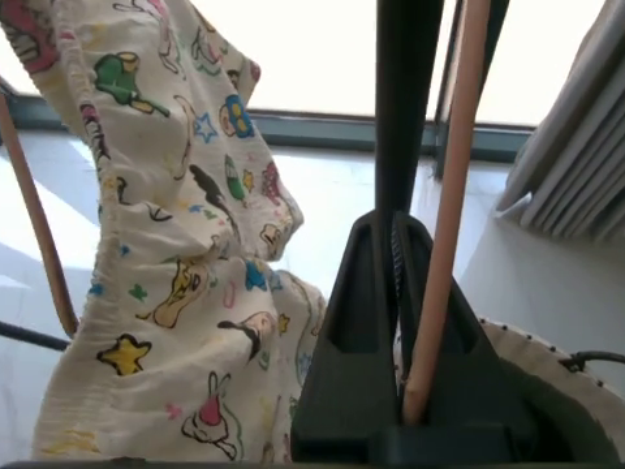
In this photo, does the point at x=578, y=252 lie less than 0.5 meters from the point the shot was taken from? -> No.
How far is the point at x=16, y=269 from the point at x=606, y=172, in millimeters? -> 1647 millimeters.
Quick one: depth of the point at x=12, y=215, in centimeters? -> 141.0 centimeters.
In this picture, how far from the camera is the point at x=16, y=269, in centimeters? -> 132.5 centimeters.
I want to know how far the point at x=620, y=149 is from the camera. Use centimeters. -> 87.9 centimeters.
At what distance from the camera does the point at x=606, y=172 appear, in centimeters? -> 95.3 centimeters.
